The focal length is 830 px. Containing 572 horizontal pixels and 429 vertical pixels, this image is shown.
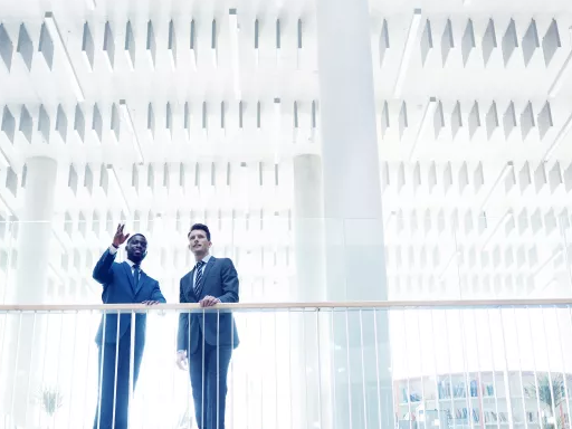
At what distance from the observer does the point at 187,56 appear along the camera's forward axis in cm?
1035

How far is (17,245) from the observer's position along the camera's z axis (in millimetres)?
5377

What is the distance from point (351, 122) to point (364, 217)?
2.72ft

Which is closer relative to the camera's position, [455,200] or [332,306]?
[332,306]

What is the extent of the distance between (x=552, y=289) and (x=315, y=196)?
7.28m

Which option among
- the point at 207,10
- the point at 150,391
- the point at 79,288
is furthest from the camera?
the point at 207,10

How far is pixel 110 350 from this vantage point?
185 inches

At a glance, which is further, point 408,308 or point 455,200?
point 455,200

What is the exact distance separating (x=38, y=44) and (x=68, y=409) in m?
6.18

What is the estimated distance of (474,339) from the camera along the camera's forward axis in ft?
16.8

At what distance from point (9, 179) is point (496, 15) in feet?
26.0

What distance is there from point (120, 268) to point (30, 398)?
93 cm

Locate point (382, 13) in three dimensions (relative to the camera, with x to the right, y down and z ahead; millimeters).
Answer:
(1113, -2311, 9603)

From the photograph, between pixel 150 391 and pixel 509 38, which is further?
pixel 509 38

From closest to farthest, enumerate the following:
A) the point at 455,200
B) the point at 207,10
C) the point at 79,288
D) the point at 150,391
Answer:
1. the point at 150,391
2. the point at 79,288
3. the point at 207,10
4. the point at 455,200

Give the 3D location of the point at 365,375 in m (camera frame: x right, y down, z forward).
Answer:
(0.48, 0.97, 5.00)

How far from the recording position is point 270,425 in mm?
4817

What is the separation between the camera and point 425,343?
508 centimetres

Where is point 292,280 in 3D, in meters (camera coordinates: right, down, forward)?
(0.04, 0.44, 5.57)

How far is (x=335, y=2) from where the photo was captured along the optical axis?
22.0 ft

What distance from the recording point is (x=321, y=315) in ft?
16.6

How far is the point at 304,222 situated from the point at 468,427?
167 centimetres

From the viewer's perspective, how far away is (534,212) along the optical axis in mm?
15377
